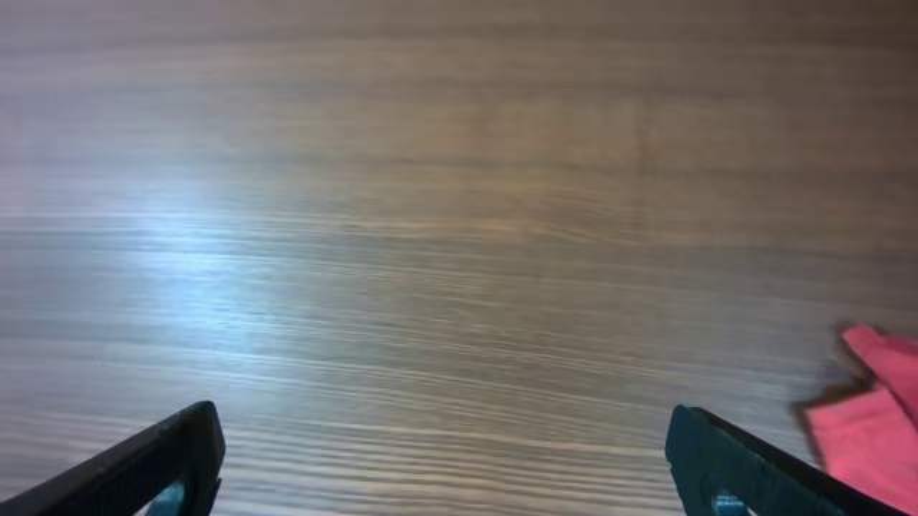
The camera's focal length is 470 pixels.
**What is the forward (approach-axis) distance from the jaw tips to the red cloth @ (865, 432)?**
11.5cm.

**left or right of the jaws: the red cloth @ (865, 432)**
Right.

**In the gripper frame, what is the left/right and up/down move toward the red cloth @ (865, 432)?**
Right by 21.8cm; down by 11.6cm.

